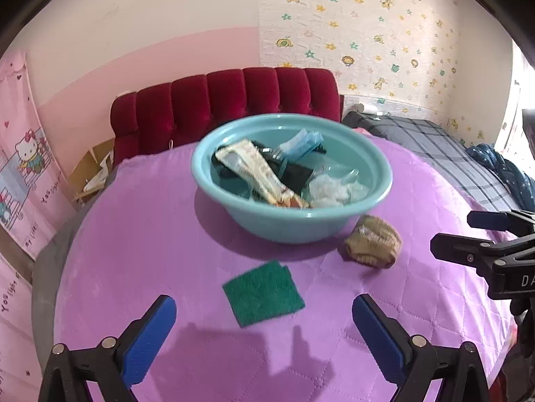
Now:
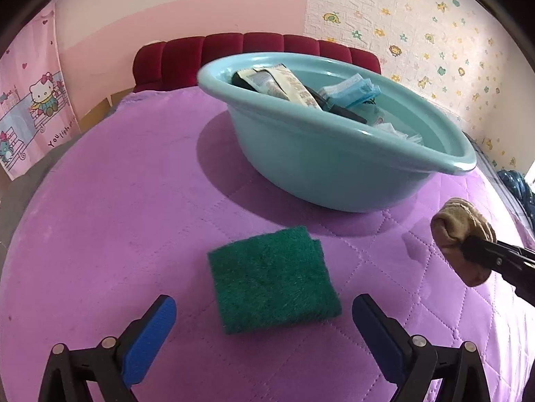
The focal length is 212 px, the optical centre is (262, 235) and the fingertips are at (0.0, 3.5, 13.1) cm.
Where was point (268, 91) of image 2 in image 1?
[239, 170]
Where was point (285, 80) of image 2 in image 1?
[249, 159]
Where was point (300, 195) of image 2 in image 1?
[271, 239]
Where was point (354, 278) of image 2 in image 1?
[312, 285]
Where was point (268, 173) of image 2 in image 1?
[248, 228]
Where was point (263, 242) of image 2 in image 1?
[253, 273]
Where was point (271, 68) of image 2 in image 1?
[238, 145]
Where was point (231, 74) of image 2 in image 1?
[210, 154]
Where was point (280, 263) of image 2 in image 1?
[264, 284]
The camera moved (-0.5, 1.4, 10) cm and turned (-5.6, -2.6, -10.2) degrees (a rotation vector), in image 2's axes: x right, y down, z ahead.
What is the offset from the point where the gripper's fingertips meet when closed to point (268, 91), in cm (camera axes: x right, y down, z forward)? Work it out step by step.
In image 1: (239, 170)
Lens distortion: too large to triangulate
Depth by eye ≈ 15.5 cm
Right of the camera ≈ 0.6 cm
Down from the camera ≈ -12.7 cm
Offset = (right, down, depth) − fingertips = (0.6, -12.7, 15.5) − (0.0, 3.5, 13.1) = (0.6, -16.2, 2.4) cm
Between the fingers? no
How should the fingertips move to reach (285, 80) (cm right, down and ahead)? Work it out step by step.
In image 1: (249, 159)
Lens distortion: too large to triangulate
Depth by eye ≈ 15.3 cm
Right of the camera ≈ 2.1 cm
Down from the camera ≈ -13.9 cm
Offset = (right, down, depth) − fingertips = (2.1, -13.9, 15.3) − (0.0, 3.5, 13.1) = (2.1, -17.4, 2.2) cm
Between the fingers? no
